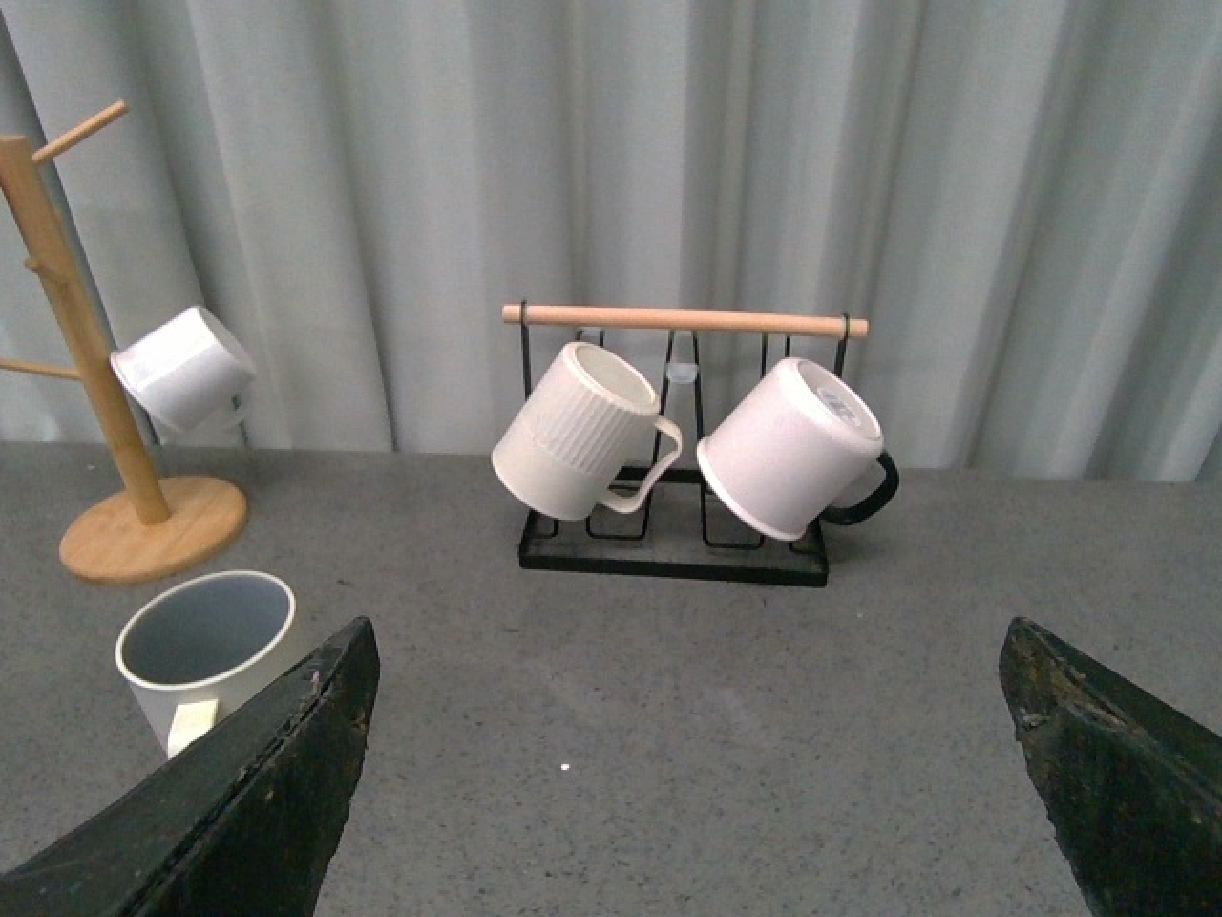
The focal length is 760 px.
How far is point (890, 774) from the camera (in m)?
0.41
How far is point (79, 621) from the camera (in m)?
0.52
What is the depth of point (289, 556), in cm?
57.6
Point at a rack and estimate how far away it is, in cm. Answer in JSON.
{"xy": [652, 543], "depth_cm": 58.5}
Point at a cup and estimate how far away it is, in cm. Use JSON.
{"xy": [562, 453], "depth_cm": 48.8}
